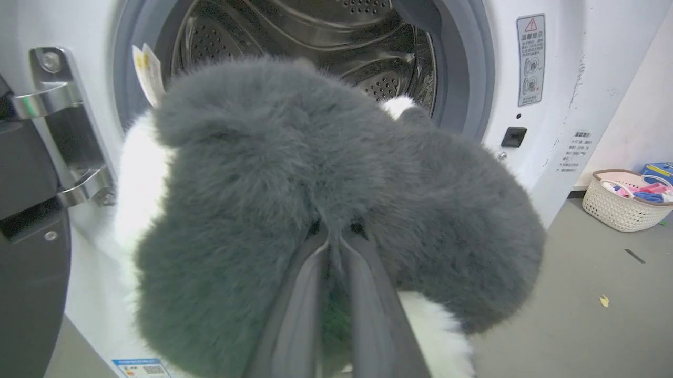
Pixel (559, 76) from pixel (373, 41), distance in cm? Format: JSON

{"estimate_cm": 38.6}

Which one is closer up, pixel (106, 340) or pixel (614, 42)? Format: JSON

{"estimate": "pixel (614, 42)"}

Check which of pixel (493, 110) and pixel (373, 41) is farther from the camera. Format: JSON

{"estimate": "pixel (373, 41)"}

